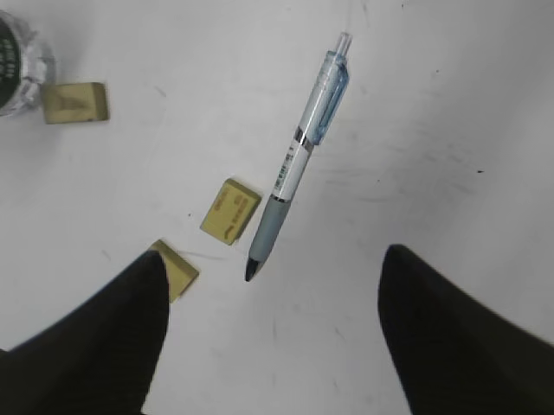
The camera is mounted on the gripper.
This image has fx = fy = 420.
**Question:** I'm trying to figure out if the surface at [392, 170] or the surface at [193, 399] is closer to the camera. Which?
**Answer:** surface at [392, 170]

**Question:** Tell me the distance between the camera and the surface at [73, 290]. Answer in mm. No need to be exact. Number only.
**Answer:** 266

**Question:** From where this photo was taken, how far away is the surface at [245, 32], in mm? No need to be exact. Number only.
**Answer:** 225

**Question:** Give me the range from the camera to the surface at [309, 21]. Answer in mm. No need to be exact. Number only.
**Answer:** 220

